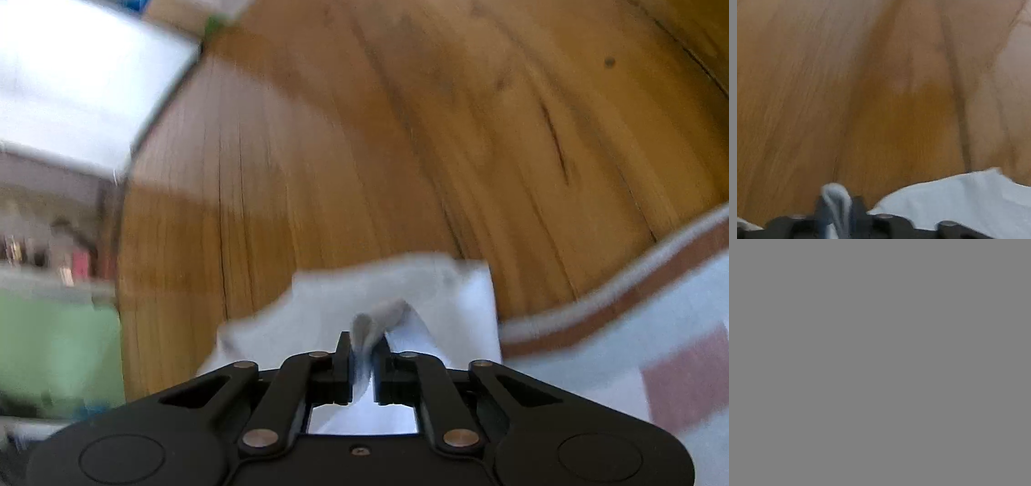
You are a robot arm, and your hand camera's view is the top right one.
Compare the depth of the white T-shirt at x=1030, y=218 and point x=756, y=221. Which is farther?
The white T-shirt at x=1030, y=218.
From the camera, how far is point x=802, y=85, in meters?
0.301 m.
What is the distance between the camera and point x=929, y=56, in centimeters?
40.4 cm.
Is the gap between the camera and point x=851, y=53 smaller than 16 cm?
No.
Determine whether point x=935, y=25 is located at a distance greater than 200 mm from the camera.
Yes.
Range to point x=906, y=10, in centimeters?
47.3 cm.
